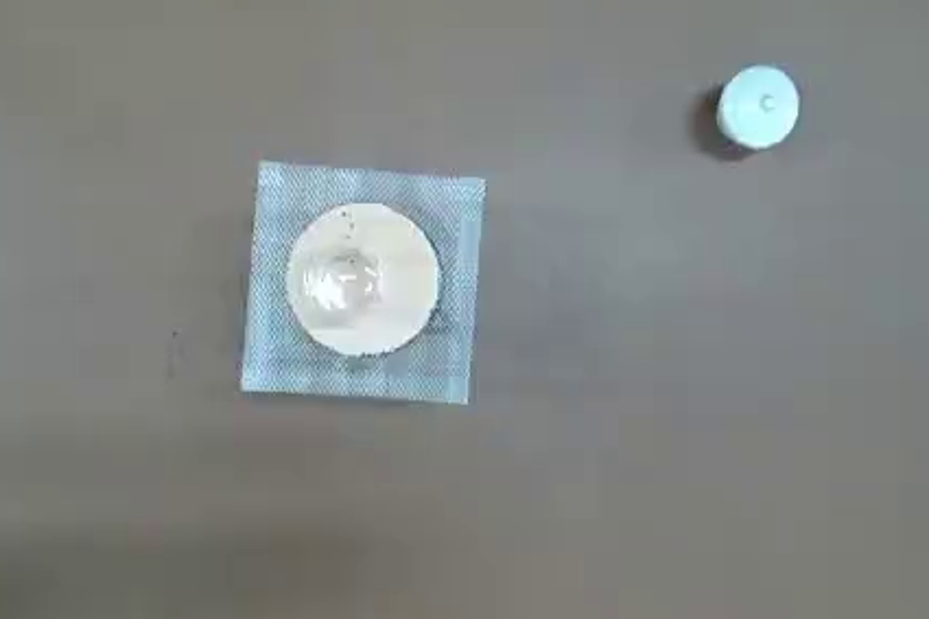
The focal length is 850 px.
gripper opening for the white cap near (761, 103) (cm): 5
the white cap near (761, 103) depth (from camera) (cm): 54
